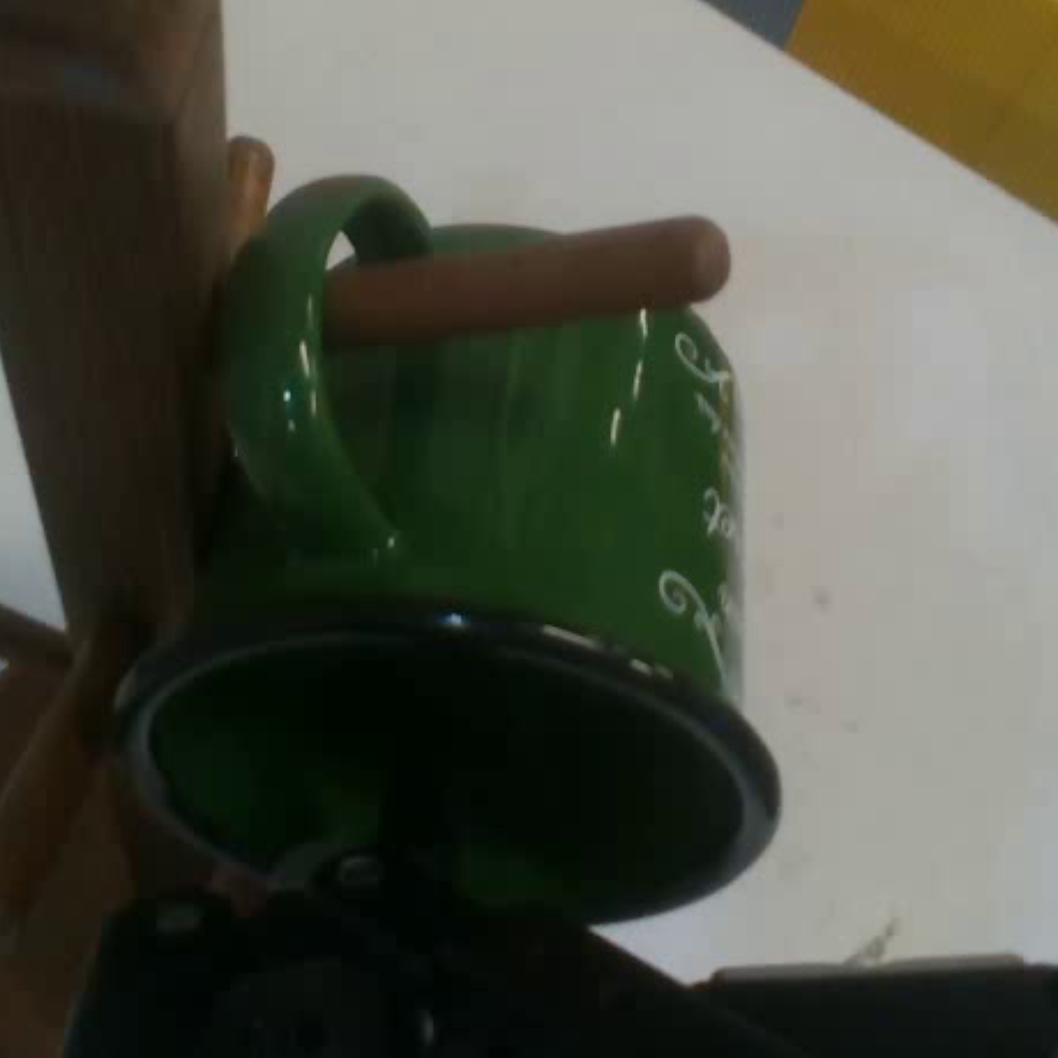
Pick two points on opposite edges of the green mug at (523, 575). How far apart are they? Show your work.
Physical size ~ 7.1 cm
Endpoints: (221, 499), (739, 630)
Size in the image = sqrt((739 - 221)**2 + (630 - 499)**2) = 534 px
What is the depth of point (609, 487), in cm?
17.3
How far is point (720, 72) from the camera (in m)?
0.57
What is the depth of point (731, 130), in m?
0.55
